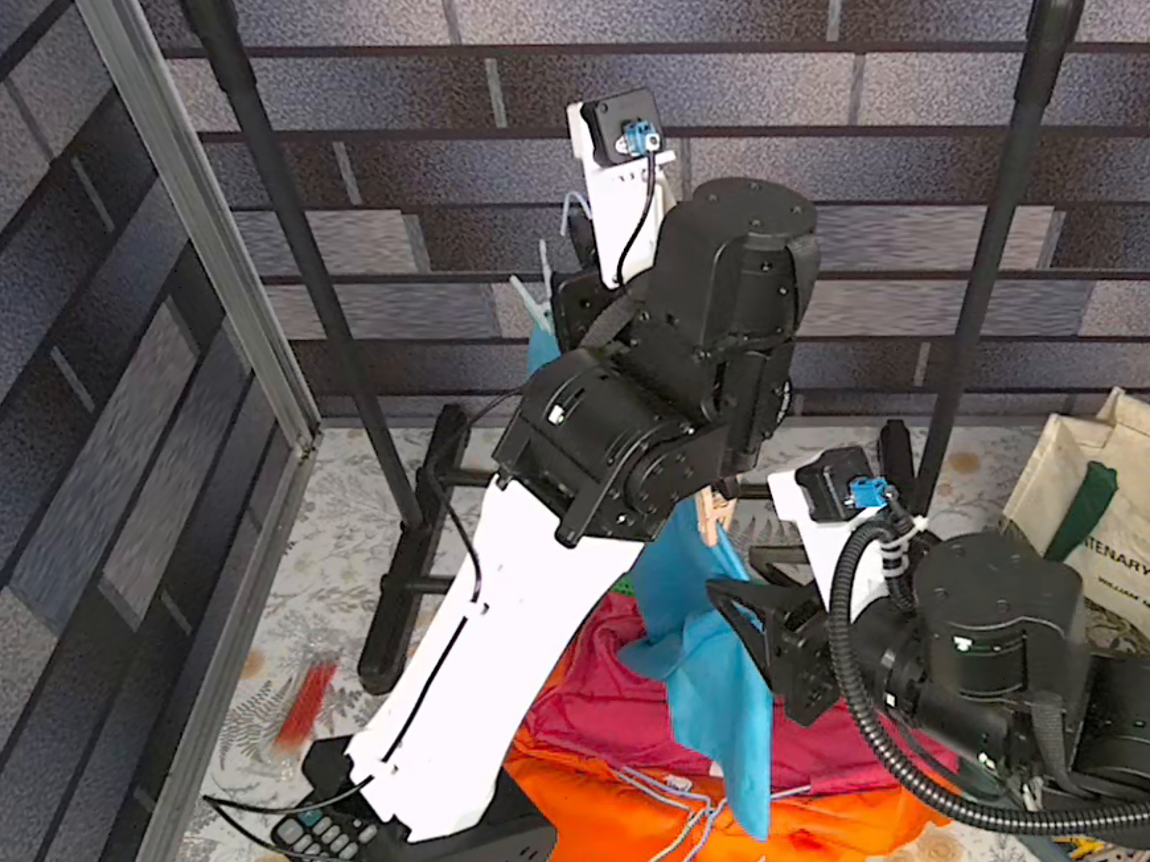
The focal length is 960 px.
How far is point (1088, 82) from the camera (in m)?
0.943
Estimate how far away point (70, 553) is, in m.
0.823
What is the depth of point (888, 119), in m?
0.971
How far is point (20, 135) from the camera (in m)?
0.768
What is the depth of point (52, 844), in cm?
81.0
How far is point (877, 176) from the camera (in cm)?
102.4
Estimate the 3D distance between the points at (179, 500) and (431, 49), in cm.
52.4
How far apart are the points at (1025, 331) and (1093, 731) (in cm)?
82.3
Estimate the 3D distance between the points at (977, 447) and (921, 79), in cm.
46.1
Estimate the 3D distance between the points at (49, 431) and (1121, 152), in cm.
104.5
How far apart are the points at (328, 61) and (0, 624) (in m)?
0.577
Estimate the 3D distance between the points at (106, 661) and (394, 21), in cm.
64.4
